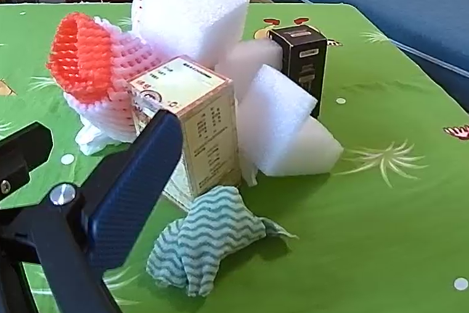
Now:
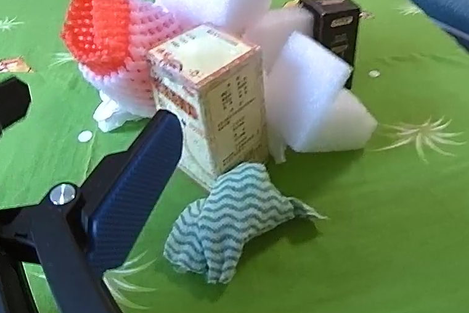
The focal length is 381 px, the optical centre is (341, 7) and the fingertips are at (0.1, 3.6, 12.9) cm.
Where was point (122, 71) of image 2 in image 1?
[105, 101]
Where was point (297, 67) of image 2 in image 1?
[267, 98]
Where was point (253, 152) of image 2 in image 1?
[226, 176]
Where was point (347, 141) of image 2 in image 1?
[314, 165]
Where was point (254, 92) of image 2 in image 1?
[227, 121]
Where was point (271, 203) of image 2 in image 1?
[244, 223]
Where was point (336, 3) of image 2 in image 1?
[304, 35]
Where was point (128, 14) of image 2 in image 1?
[109, 47]
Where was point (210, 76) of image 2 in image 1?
[187, 107]
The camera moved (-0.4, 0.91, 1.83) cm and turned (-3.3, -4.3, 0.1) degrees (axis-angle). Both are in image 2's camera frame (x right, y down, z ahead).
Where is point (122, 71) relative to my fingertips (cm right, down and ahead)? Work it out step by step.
Match in image 1: (105, 101)
Lens distortion: too large to triangulate
Depth ≈ 18.5 cm
Right of the camera ≈ -12.2 cm
Down from the camera ≈ 3.6 cm
From the fingertips = (right, down, depth) - fingertips = (-12.2, 3.6, 18.5) - (0.1, 3.6, 12.9) = (-12.3, 0.0, 5.6) cm
Between the fingers? no
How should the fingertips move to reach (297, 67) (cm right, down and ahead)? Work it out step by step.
Match in image 1: (267, 98)
Lens distortion: small
With the camera's turn undone = (267, 98) rotated by (3.3, 4.3, -0.1) degrees = (297, 74)
Parallax in y = 74 - 67 = 7 px, too small to triangulate
Depth ≈ 22.6 cm
Right of the camera = (x - centre x) · depth / focal length = (297 - 341) · 22.6 / 381 = -2.6 cm
Down from the camera = (y - centre y) · depth / focal length = (67 - 7) · 22.6 / 381 = 3.6 cm
From the fingertips = (right, down, depth) - fingertips = (-2.6, 3.6, 22.6) - (0.1, 3.6, 12.9) = (-2.7, 0.0, 9.7) cm
Between the fingers? no
